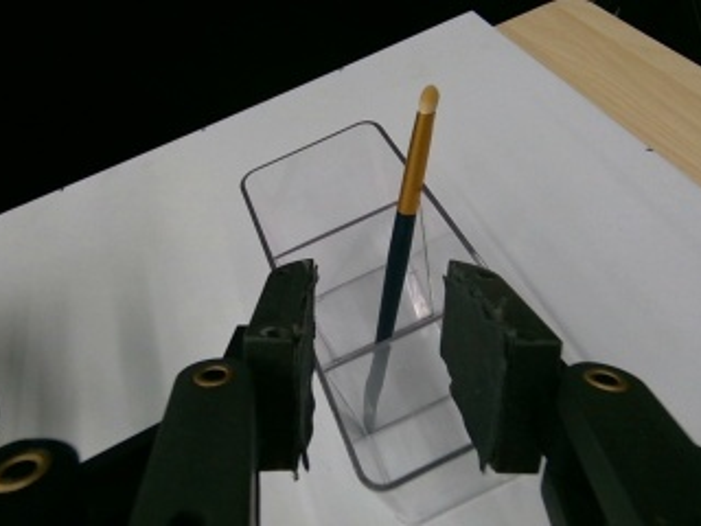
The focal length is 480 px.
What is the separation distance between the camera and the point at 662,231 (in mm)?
259

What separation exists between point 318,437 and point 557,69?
0.334 m

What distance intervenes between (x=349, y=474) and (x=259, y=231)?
0.402 ft

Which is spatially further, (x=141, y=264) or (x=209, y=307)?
(x=141, y=264)

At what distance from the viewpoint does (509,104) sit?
0.336 meters

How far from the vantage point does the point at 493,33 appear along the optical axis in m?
0.384

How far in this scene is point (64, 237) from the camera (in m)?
0.346

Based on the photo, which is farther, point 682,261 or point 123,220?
point 123,220

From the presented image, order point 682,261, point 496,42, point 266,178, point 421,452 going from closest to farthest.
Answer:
point 266,178 → point 421,452 → point 682,261 → point 496,42

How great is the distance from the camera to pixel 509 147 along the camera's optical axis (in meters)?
0.314

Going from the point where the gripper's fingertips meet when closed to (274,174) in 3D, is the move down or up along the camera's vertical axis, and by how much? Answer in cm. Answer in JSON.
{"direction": "up", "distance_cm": 4.3}

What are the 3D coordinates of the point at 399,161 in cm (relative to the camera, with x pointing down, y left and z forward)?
(-3.9, -1.9, 18.3)

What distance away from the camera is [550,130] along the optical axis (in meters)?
0.315

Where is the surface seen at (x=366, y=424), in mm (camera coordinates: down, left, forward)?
(77, -8, 228)

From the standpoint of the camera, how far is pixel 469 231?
0.284 m

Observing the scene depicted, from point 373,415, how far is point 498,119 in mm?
219

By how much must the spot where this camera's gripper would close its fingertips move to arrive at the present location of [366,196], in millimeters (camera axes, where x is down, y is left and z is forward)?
(-37, -3, 106)

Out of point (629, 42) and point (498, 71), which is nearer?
point (498, 71)

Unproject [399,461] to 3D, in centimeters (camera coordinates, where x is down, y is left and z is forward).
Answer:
(9.0, -2.2, 21.6)

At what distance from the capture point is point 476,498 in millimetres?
205

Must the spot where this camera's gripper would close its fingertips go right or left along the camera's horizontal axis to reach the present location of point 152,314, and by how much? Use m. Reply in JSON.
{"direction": "left", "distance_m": 0.129}

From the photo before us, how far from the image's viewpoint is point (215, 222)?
1.073 ft

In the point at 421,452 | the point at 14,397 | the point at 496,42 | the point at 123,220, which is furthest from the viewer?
the point at 496,42

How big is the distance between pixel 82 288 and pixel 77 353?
1.98 inches

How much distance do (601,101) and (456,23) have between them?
0.444 feet

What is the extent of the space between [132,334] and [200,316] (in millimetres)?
45

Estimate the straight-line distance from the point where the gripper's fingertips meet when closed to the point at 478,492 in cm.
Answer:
13.9
